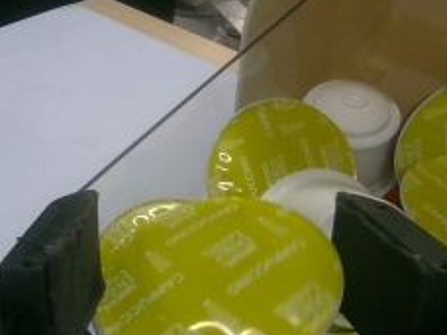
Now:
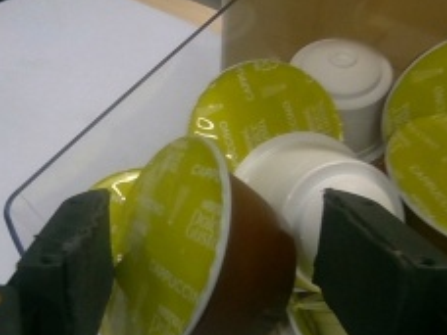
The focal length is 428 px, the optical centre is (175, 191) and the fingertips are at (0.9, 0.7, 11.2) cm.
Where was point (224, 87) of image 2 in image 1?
[245, 123]
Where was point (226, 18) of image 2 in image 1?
[243, 59]
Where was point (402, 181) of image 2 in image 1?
[419, 218]
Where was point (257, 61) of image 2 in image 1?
[276, 100]
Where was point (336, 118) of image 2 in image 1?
[349, 156]
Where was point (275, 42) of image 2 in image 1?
[287, 80]
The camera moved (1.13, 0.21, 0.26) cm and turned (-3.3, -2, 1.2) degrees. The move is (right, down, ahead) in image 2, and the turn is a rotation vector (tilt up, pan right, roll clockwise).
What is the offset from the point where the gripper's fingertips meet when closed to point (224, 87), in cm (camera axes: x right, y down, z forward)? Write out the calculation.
In image 1: (245, 123)
Lens distortion: small
Without the rotation = (245, 123) rotated by (3.3, 2, -1.2) degrees = (260, 95)
Disparity in x = 260 − 224 = 36 px
Pixels from centre = 260 − 175 = 85 px
Depth = (focal length × move right − pixels from centre × move ahead) / disparity = (428 × 1.13 − 85 × 0.26) / 36 = (483.64 − 22.1) / 36 = 461.54 / 36 = 12.8 cm
Right of the camera = (x − centre x) × depth / focal length = (224 − 175) × 12.8 / 428 = 1.5 cm
Down from the camera = (y − centre y) × depth / focal length = (87 − 191) × 12.8 / 428 = -3.1 cm
From the fingertips = (right, down, depth) − fingertips = (1.5, -3.1, 12.8) − (0.9, 0.7, 11.2) = (0.6, -3.8, 1.6) cm
Between the fingers? no
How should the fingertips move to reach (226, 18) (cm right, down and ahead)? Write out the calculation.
In image 1: (243, 59)
Lens distortion: small
Without the rotation = (243, 59) rotated by (3.3, 2, -1.2) degrees = (257, 29)
Disparity in x = 257 − 226 = 31 px
Pixels from centre = 257 − 175 = 82 px
Depth = (focal length × move right − pixels from centre × move ahead) / disparity = (428 × 1.13 − 82 × 0.26) / 31 = (483.64 − 21.32) / 31 = 462.32 / 31 = 14.9 cm
Right of the camera = (x − centre x) × depth / focal length = (226 − 175) × 14.9 / 428 = 1.8 cm
Down from the camera = (y − centre y) × depth / focal length = (18 − 191) × 14.9 / 428 = -6.0 cm
From the fingertips = (right, down, depth) − fingertips = (1.8, -6.0, 14.9) − (0.9, 0.7, 11.2) = (0.9, -6.7, 3.7) cm
Between the fingers? no
